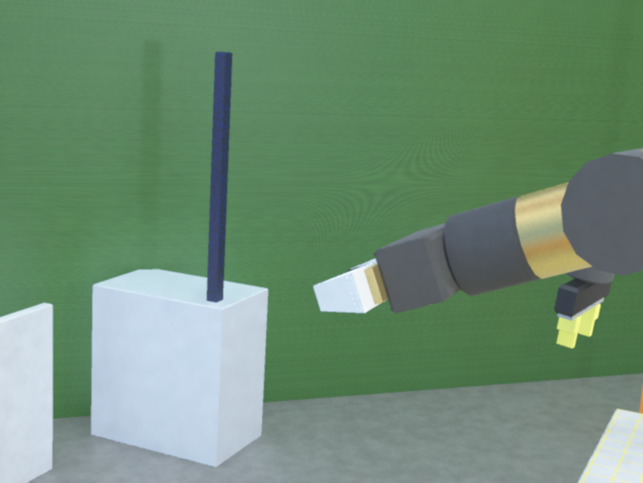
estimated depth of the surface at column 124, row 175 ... 3.4 m
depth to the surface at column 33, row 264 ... 3.3 m
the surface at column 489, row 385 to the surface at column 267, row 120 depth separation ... 0.5 m
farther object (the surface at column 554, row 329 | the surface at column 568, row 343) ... the surface at column 554, row 329
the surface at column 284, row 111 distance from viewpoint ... 3.5 m
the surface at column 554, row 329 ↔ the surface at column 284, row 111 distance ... 1.4 m
